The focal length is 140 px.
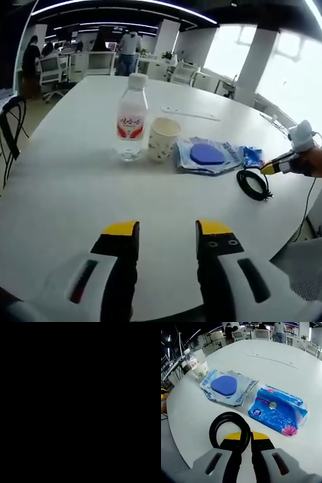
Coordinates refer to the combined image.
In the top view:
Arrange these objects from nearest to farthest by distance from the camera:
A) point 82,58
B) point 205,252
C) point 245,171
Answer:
point 205,252 → point 245,171 → point 82,58

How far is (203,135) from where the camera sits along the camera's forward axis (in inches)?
18.05

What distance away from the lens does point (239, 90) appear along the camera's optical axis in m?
1.32

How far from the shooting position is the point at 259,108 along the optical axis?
2.10 meters

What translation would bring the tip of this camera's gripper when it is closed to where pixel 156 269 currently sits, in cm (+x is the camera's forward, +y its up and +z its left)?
(3.2, -10.3, 1.1)

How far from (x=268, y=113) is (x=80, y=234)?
3.09m

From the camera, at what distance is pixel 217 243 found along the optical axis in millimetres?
73

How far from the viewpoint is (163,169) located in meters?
0.30

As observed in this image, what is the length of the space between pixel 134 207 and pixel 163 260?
100 millimetres

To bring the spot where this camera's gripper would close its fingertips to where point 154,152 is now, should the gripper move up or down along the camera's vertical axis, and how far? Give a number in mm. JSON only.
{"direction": "up", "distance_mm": 68}

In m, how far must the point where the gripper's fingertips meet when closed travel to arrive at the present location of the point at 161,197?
0.13

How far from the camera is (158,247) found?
182mm

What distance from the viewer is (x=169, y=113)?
0.53 meters

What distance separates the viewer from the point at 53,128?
0.32 metres

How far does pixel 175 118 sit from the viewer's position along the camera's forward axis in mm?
503

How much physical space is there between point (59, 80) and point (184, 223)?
112.82 inches

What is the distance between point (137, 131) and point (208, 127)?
36.5cm

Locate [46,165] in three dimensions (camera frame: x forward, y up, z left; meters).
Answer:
(0.229, -0.011, 0.245)

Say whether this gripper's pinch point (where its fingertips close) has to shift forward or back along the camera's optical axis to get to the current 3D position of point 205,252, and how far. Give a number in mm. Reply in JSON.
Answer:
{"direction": "back", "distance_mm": 56}

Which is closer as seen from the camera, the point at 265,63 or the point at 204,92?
the point at 204,92

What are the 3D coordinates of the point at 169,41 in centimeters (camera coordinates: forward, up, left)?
(431.0, 490.3, -27.3)

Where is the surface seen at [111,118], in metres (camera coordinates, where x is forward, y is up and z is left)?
(0.406, 0.129, 0.155)

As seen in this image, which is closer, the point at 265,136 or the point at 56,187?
the point at 56,187

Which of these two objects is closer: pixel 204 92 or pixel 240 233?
pixel 240 233

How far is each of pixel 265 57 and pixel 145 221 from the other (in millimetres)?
3467

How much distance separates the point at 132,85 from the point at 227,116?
2.199ft

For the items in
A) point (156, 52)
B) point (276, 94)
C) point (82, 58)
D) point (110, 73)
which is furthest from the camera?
point (156, 52)
